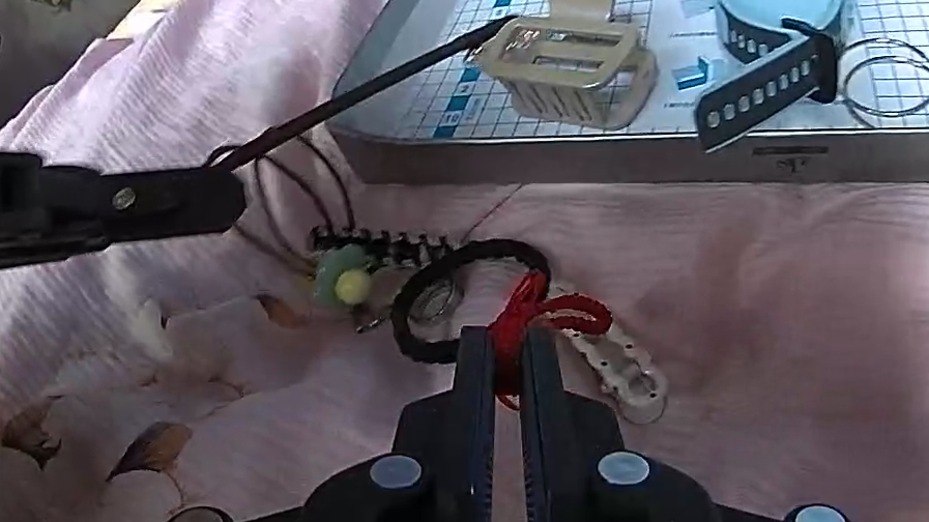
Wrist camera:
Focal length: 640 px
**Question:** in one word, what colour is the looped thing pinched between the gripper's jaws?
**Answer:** red

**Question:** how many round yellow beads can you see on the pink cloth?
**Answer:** there's just one yellow bead.

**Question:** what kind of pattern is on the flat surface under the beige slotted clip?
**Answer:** it has a grid of thin lines on a white background.

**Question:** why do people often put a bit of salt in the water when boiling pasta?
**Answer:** it seasons the pasta as it cooks so it doesn't taste bland.

**Question:** Do you think the white perforated clip @ (621, 370) or the beige plastic hair clip @ (574, 63) is closer to the camera?
**Answer:** The white perforated clip.

**Question:** Please work out how wide the beige plastic hair clip @ (574, 63) is.
**Answer:** Approx. 59 mm.

